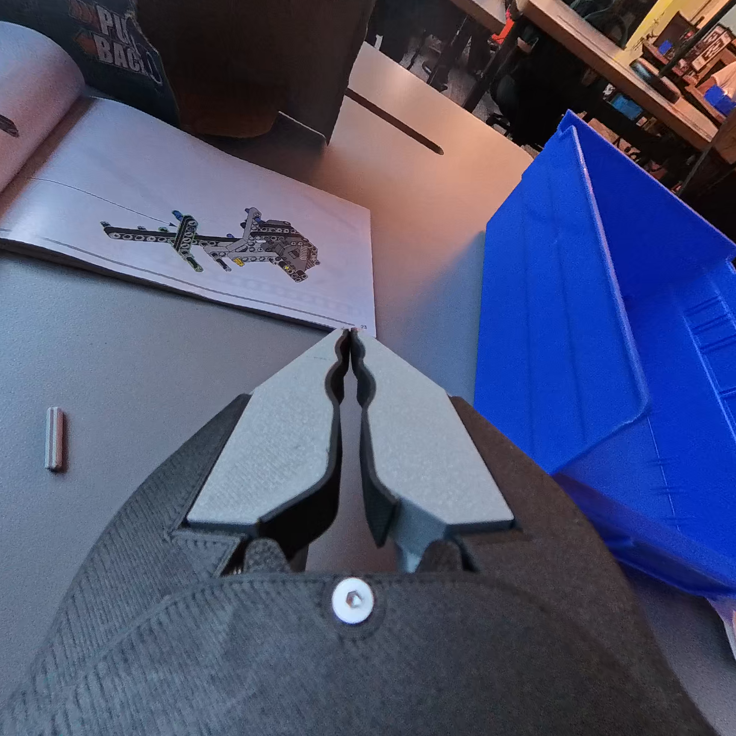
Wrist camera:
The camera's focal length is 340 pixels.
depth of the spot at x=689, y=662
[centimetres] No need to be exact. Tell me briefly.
The spot at x=689, y=662 appears at a camera distance of 21 centimetres.

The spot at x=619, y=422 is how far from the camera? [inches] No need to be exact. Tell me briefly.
The spot at x=619, y=422 sits 5 inches from the camera.

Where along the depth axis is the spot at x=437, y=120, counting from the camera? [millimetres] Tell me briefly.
The distance between the lens and the spot at x=437, y=120 is 431 millimetres.

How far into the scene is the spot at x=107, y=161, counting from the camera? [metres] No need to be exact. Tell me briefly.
Relative to the camera, the spot at x=107, y=161 sits at a depth of 0.18 metres.

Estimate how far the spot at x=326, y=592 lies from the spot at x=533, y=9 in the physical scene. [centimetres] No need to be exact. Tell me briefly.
As the crow flies, the spot at x=533, y=9 to the spot at x=326, y=592 is 170 centimetres.

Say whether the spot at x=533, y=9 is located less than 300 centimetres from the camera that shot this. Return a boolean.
True

